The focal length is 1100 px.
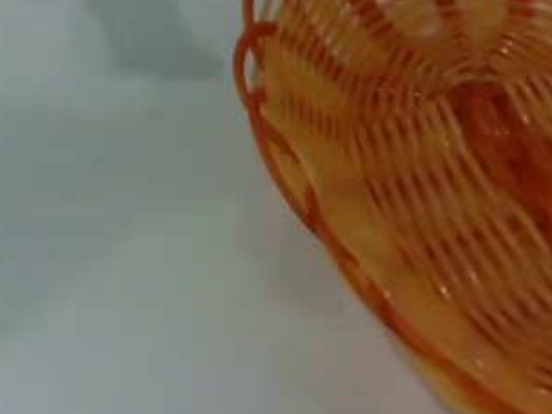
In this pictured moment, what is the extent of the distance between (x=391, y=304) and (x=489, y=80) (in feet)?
0.305

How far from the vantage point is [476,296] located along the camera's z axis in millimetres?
268

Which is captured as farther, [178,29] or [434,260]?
[178,29]

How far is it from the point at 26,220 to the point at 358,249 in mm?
121

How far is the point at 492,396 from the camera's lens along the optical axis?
0.742ft

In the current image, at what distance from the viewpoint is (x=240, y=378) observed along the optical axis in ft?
0.943

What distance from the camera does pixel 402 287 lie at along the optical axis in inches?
10.18

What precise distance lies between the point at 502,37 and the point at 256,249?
9.0 centimetres

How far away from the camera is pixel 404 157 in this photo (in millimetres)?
295

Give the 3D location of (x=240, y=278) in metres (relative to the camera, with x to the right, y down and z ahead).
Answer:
(-0.010, 0.020, 0.308)

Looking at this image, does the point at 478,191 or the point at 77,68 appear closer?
the point at 478,191

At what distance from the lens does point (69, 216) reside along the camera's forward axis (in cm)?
32.9

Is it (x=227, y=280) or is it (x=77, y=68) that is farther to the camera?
(x=77, y=68)

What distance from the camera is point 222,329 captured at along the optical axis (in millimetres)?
297

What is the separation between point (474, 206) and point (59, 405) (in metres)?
0.120

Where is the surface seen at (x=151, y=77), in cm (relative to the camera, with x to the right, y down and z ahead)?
(-4.1, -4.3, 36.5)

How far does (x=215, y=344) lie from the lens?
295 millimetres

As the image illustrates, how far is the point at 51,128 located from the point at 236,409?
4.88 inches

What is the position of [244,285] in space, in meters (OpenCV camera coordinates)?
(-0.009, 0.022, 0.306)

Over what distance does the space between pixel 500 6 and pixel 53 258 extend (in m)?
0.146

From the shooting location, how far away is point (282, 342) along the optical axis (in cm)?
29.3
